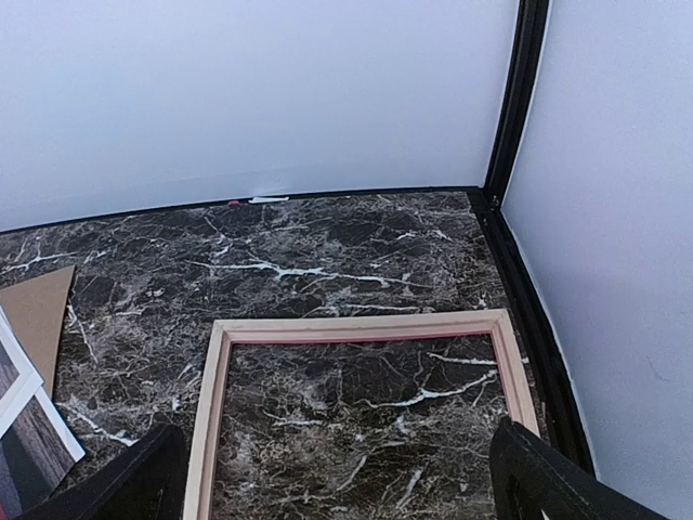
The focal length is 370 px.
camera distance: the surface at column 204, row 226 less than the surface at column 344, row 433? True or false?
false
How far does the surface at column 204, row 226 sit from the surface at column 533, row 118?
roughly 51.3 cm
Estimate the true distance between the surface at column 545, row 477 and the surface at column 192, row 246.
roughly 51.9 cm
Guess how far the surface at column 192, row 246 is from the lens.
roughly 51.1 cm
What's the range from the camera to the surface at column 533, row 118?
roughly 45.5 cm
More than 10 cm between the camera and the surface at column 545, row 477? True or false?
false
